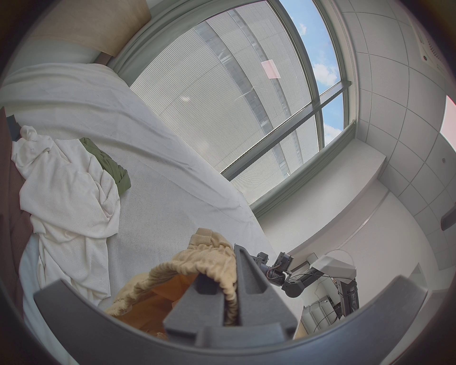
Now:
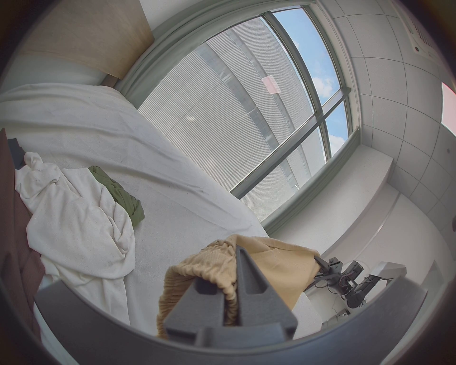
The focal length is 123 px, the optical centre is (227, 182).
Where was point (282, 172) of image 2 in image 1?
[275, 158]
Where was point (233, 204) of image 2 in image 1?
[223, 184]
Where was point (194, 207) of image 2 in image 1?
[182, 182]
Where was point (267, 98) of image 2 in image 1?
[266, 83]
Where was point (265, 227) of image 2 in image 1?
[253, 210]
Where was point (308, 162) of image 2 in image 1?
[302, 150]
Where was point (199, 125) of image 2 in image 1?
[192, 104]
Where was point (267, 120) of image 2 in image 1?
[262, 103]
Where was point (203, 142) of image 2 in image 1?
[195, 121]
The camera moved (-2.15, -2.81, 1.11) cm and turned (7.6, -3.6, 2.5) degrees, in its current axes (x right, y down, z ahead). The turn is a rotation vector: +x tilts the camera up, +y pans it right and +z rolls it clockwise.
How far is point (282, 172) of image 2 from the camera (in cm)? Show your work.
In image 1: (275, 158)
Lens distortion: small
With the camera's turn undone = (275, 158) rotated by (-7.6, 3.6, -2.5) degrees = (282, 172)
Disparity in x = 282 − 282 = 0 px, too small to triangulate
Estimated depth ≈ 152.6 cm
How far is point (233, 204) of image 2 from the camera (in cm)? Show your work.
In image 1: (223, 184)
Lens distortion: small
With the camera's turn undone = (223, 184) rotated by (-7.6, 3.6, -2.5) degrees = (231, 200)
Disparity in y = 200 − 204 = -4 px, too small to triangulate
Estimated depth ≈ 107.3 cm
